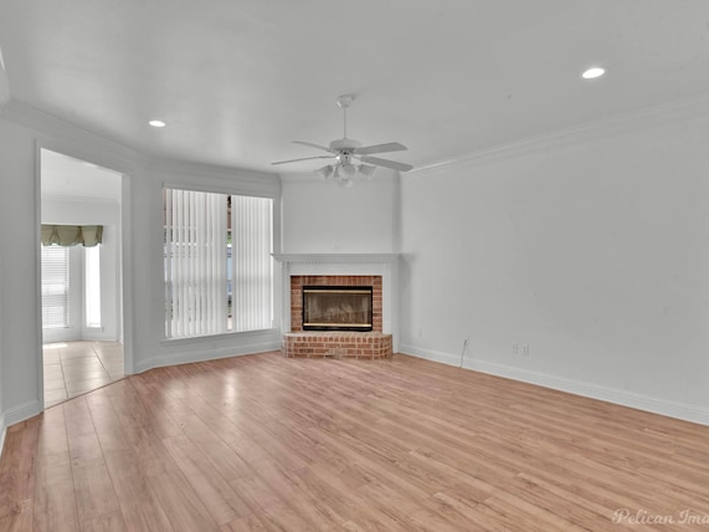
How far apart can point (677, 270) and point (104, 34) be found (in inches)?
187

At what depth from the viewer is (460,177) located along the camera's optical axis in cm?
571

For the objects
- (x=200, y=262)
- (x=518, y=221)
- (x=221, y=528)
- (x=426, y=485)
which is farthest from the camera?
(x=200, y=262)

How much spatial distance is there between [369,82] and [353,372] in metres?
3.51

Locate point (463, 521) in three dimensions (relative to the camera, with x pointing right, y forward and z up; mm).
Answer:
(579, 2280, -1354)

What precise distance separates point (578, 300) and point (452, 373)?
5.61 feet

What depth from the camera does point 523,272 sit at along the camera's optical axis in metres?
5.02

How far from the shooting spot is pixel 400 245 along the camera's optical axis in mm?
6601

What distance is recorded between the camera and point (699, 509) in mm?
2397

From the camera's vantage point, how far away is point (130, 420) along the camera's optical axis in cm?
378

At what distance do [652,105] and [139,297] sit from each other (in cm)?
591

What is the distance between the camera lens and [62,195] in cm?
775

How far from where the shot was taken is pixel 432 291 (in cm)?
609

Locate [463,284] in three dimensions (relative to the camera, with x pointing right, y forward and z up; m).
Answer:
(1.44, 5.66, -0.24)

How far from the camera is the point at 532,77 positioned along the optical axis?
3227 millimetres

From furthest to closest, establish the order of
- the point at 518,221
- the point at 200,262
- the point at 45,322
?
the point at 45,322 → the point at 200,262 → the point at 518,221

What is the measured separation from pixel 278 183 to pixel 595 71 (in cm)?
469

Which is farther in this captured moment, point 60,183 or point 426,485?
point 60,183

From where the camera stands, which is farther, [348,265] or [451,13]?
[348,265]

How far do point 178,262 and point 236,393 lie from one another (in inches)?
91.0

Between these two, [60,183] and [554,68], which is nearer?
[554,68]

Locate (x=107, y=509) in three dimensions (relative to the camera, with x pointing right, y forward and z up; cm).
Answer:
(-139, 241, -137)

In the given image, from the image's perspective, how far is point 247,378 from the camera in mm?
5135
